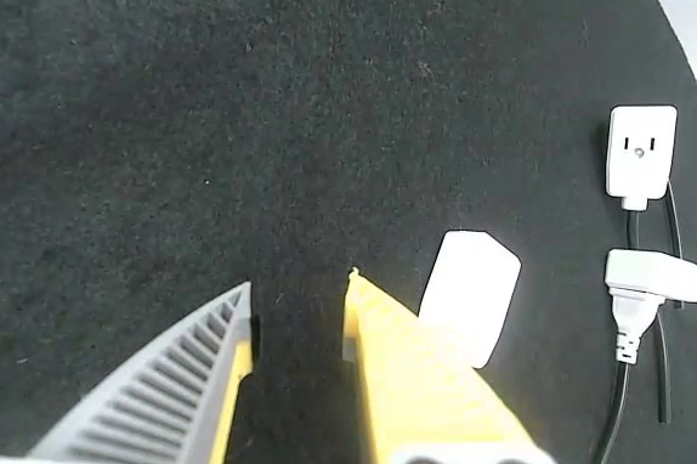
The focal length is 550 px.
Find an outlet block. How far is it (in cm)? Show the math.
Location: (641, 160)
Edge pixels: (634, 209), (645, 106)
Apparent size = √((645 - 634)² + (209 - 106)²) = 104 px
True size ≈ 5.5 cm
Distance from the camera = focal length × true size / apparent size = 550 × 5.5 / 104 = 29.1 cm
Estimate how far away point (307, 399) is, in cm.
18.9
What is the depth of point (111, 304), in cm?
15.8
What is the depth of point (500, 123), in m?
0.261
